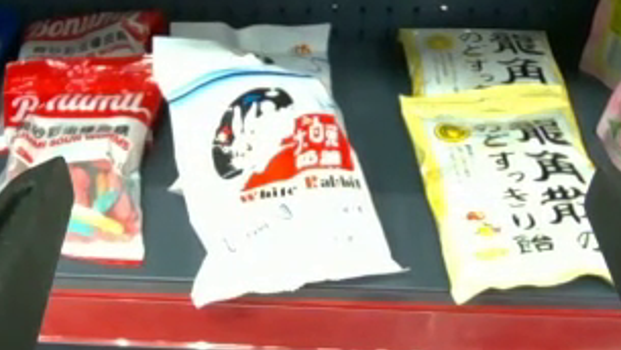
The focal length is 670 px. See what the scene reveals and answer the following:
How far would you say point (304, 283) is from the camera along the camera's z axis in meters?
0.416

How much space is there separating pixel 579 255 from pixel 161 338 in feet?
0.890

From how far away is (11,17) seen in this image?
600mm

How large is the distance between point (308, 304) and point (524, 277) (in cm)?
13.5

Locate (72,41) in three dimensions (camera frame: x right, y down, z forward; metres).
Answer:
(-0.207, -0.114, 0.578)

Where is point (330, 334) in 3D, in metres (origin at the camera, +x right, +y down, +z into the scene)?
(0.013, 0.104, 0.426)

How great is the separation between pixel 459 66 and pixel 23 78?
0.350 m

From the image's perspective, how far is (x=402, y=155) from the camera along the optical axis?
0.514m

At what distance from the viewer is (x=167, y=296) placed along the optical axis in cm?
42.1

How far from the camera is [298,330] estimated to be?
424 millimetres

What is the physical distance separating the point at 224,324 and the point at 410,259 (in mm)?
130

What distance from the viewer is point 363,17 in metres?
0.609

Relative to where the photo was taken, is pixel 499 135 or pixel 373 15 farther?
pixel 373 15

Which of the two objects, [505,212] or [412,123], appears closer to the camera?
[505,212]

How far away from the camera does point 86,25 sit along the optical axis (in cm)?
58.5

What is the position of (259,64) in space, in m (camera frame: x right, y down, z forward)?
(-0.036, -0.077, 0.478)

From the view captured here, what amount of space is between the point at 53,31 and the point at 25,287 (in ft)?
1.768

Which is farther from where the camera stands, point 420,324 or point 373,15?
point 373,15

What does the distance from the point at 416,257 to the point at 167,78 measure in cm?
21.0

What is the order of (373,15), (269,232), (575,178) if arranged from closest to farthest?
(269,232) < (575,178) < (373,15)

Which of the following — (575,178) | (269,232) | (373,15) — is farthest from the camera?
(373,15)

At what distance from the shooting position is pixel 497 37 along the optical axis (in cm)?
59.2

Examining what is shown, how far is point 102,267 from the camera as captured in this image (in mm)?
432
